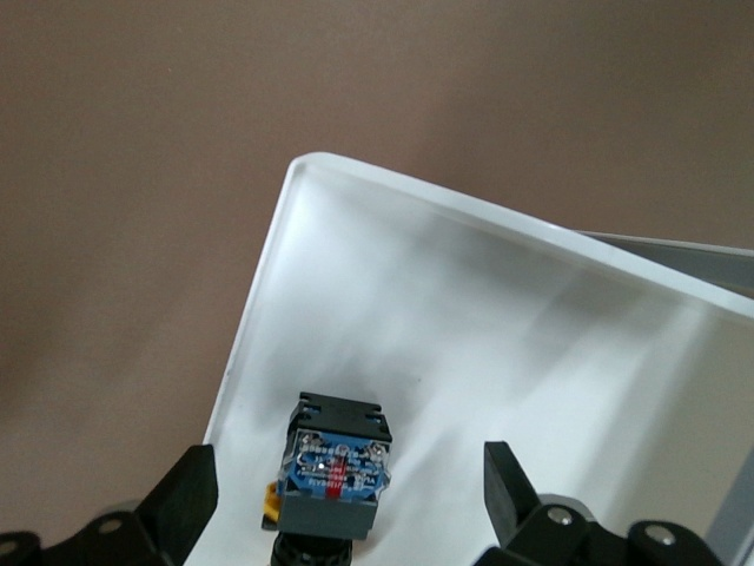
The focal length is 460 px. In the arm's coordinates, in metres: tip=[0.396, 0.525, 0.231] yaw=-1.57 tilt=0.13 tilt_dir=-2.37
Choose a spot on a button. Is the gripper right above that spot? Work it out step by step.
Button: at (335, 465)
Going straight down, the gripper lands at: (349, 450)
Gap right in the picture: about -0.005 m
Gap up in the picture: about 0.003 m
Picture right, in the arm's axes = (cos(yaw), sin(yaw)) = (cos(-1.57), sin(-1.57)) = (0.001, -1.000)
Picture up, in the arm's axes = (-sin(yaw), cos(yaw)) = (1.000, 0.001)
Move = gap right * picture right + gap up * picture up = -0.005 * (0.001, -1.000) + 0.003 * (1.000, 0.001) = (0.003, 0.005) m
New position = tip + move = (0.396, 0.525) + (0.003, 0.005) = (0.399, 0.530) m
Distance to move = sqrt(0.003^2 + 0.005^2) = 0.006 m
Lined up (within 0.02 m)? 0.006 < 0.02, so yes
